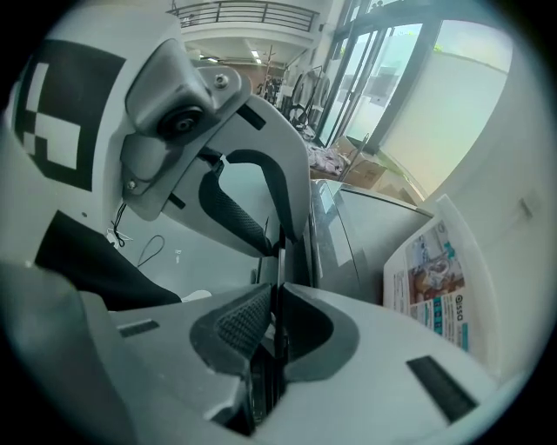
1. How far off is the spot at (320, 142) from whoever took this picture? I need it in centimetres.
Approx. 231.1 cm
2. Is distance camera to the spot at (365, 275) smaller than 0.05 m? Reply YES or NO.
NO
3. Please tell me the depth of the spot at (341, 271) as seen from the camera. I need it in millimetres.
Approx. 115 mm
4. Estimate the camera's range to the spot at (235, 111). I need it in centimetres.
Approx. 6.3 cm
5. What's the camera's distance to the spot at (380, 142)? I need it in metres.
Approx. 1.050 m
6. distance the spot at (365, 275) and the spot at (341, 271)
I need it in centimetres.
Approx. 2.9 cm
